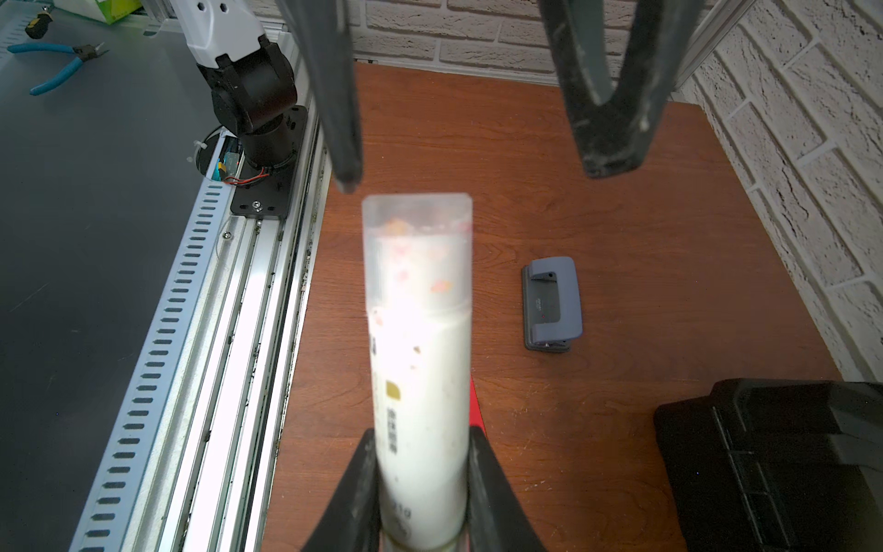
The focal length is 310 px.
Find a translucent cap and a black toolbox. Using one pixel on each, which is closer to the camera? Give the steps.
Translucent cap: at (415, 227), depth ≈ 5.9 cm
Black toolbox: at (771, 449), depth ≈ 23.6 cm
Comparison: 5.9 < 23.6
Answer: translucent cap
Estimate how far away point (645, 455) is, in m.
0.34
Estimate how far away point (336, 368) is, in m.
0.34
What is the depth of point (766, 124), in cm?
52.7
